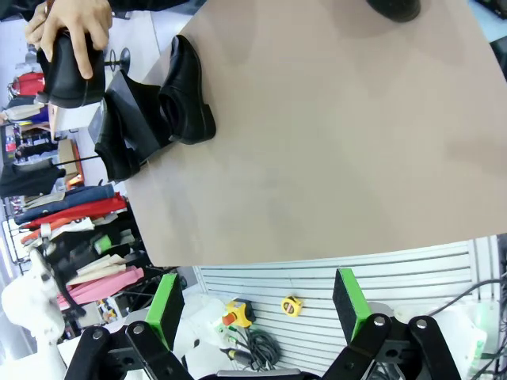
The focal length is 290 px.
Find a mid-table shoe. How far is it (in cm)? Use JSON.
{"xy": [186, 92], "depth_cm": 55.8}
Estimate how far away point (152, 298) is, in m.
3.328
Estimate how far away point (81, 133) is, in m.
5.365
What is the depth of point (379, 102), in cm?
36.0
